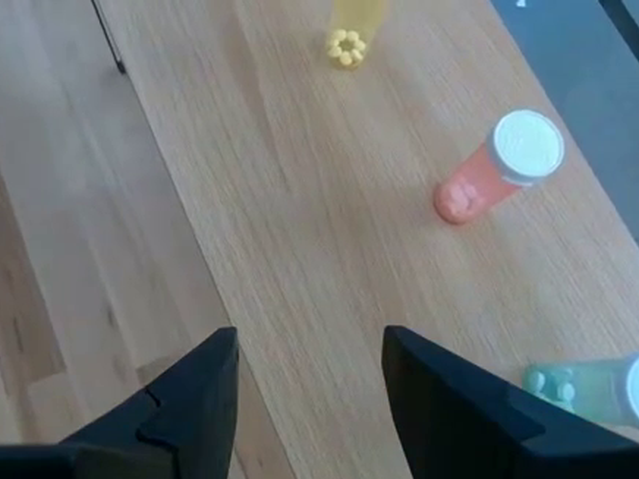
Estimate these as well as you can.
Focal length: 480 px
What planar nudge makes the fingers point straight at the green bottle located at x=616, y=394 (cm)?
The horizontal and vertical correction to target the green bottle located at x=616, y=394 is 10.4 cm to the right and 4.0 cm down.
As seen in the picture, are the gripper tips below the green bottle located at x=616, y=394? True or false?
False.
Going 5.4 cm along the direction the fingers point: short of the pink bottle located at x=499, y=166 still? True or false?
True
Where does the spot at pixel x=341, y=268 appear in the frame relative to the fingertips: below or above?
The spot at pixel x=341, y=268 appears above the fingertips in the frame.
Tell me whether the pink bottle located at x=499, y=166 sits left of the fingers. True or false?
False
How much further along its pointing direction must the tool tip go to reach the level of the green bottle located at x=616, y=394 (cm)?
Counting only the direction the gripper points, the green bottle located at x=616, y=394 is ahead of the jaw tips by 3.7 cm.
